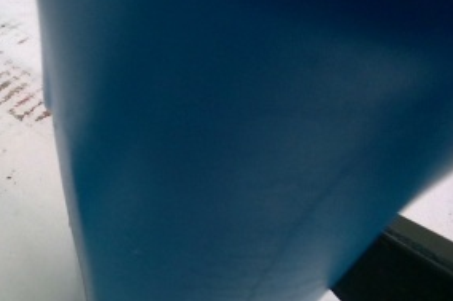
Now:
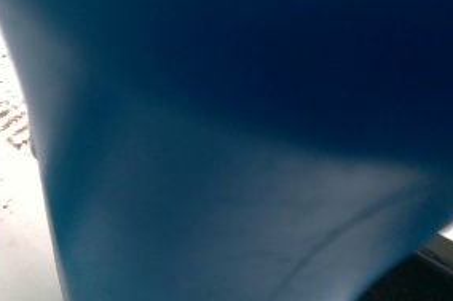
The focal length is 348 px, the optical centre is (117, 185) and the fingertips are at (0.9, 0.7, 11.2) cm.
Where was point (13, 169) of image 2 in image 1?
[16, 140]
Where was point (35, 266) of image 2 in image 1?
[40, 236]
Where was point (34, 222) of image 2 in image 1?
[38, 193]
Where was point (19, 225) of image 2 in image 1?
[24, 196]
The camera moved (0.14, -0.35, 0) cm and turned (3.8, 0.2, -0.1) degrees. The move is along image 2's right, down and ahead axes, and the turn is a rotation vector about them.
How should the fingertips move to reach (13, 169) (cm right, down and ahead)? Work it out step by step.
Same point in image 1: (16, 140)
Lens distortion: small
With the camera's turn undone = (16, 140) rotated by (-3.8, -0.2, 0.1) degrees = (15, 163)
Disparity in y = 163 - 169 = -6 px, too small to triangulate
Estimated depth ≈ 21.9 cm
Right of the camera = (x - centre x) × depth / focal length = (13 - 117) × 21.9 / 348 = -6.5 cm
Down from the camera = (y - centre y) × depth / focal length = (169 - 185) × 21.9 / 348 = -1.0 cm
From the fingertips = (right, down, depth) - fingertips = (-6.5, -1.0, 21.9) - (0.9, 0.7, 11.2) = (-7.4, -1.7, 10.7) cm
Between the fingers? no
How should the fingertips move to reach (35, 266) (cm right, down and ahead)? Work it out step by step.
Same point in image 1: (40, 236)
Lens distortion: small
With the camera's turn undone = (40, 236) rotated by (-3.8, -0.2, 0.1) degrees = (38, 260)
Disparity in y = 260 - 266 = -6 px, too small to triangulate
Estimated depth ≈ 17.5 cm
Right of the camera = (x - centre x) × depth / focal length = (35 - 117) × 17.5 / 348 = -4.1 cm
Down from the camera = (y - centre y) × depth / focal length = (266 - 185) × 17.5 / 348 = 4.1 cm
From the fingertips = (right, down, depth) - fingertips = (-4.1, 4.1, 17.5) - (0.9, 0.7, 11.2) = (-5.0, 3.4, 6.3) cm
Between the fingers? no
